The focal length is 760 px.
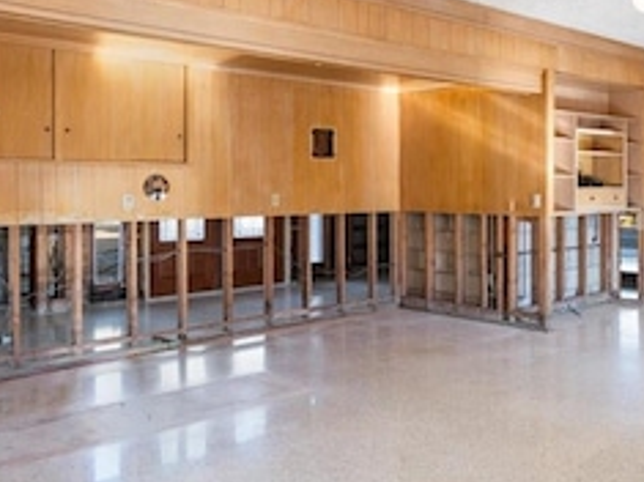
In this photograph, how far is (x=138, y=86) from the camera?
644cm

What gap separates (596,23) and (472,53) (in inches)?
54.5

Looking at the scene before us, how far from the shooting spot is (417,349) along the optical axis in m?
6.09

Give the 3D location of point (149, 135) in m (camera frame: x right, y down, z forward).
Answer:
(-1.36, -0.89, 6.53)

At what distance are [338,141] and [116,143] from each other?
2.22 metres

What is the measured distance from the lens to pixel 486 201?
23.7ft

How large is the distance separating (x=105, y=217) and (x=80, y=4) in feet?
8.91

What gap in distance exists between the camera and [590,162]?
308 inches

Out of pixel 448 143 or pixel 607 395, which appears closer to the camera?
pixel 607 395

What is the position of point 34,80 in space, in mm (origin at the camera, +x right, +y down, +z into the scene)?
(-2064, -1206, 5983)

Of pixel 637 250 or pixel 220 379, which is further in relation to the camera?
pixel 637 250

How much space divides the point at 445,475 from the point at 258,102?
4.47 metres

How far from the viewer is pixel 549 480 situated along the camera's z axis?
3312 millimetres

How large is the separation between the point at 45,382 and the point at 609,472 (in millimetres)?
3840

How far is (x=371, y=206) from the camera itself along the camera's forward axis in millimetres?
7941

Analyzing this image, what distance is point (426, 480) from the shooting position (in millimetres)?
3407

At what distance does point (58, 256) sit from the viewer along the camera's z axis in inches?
343

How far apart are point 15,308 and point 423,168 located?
3968mm

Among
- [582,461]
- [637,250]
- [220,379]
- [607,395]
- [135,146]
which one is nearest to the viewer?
[582,461]

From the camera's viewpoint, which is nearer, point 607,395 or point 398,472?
point 398,472

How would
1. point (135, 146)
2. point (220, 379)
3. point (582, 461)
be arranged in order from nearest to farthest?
point (582, 461) → point (220, 379) → point (135, 146)

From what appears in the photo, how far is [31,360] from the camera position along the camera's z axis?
6.07m

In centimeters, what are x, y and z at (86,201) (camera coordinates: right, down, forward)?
(-178, -33, 632)
